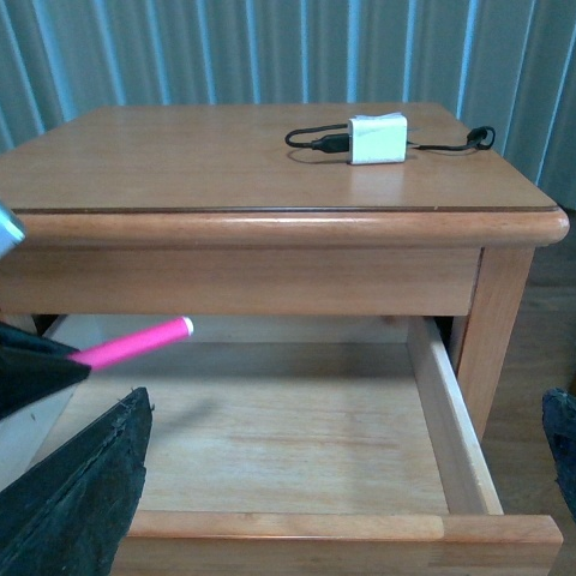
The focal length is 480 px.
For the fingers to point straight at the drawer at pixel 276,525, how much horizontal and vertical travel is needed?
(1) left 19 mm, down 143 mm (2) left 19 mm, up 143 mm
-> 1
So is the marker at pixel 132,343 left of the fingers, or right of them?
(1) right (2) left
-> 2
The white charger block at pixel 377,139 — how far ahead of the fingertips along the approach axis?
(1) 81 mm (2) 331 mm (3) 669 mm (4) 164 mm
-> 2
